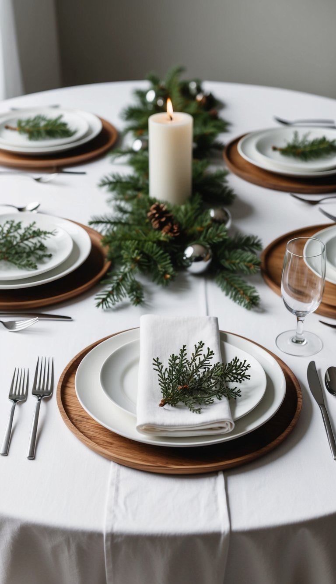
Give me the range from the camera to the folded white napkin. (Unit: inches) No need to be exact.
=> 44
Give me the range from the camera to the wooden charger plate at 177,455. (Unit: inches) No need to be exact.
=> 42
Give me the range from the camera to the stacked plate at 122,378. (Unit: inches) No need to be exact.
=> 46
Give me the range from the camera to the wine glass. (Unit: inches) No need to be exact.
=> 48
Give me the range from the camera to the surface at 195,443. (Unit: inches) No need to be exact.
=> 42
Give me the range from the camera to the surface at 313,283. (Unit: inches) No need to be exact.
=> 48
